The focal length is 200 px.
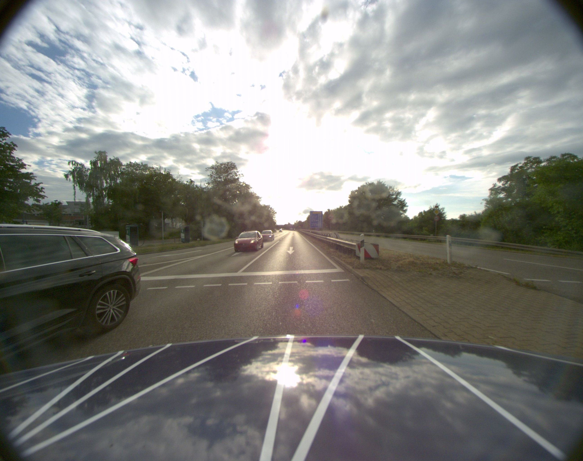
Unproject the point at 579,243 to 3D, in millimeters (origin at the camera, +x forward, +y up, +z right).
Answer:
(13038, -675, 18275)

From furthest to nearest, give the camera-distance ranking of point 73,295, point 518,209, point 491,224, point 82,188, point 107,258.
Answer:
point 82,188
point 491,224
point 518,209
point 107,258
point 73,295

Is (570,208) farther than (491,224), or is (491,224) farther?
(491,224)

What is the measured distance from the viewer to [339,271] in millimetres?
7564

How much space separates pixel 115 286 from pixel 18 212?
23712 mm

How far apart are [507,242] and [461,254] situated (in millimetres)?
8512

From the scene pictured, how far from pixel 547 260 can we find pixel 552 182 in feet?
19.7

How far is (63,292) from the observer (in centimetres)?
261

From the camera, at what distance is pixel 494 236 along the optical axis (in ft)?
60.3

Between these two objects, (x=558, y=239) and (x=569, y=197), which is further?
(x=558, y=239)

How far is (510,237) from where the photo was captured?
1699 cm

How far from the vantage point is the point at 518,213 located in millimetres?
17039

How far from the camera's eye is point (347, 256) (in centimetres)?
1048

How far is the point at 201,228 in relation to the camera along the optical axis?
32.4 m

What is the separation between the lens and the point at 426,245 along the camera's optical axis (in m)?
20.2

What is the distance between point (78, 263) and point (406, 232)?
5689 centimetres

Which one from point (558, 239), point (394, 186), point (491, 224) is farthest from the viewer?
point (394, 186)

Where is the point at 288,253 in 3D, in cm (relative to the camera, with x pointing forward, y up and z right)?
(1330, -134, -31)

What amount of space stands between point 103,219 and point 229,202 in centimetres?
2145

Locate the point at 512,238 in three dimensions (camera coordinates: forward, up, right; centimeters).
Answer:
(1678, -43, 1804)

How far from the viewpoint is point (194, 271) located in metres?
8.43

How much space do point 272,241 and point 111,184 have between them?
28.1m

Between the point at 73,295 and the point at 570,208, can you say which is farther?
the point at 570,208
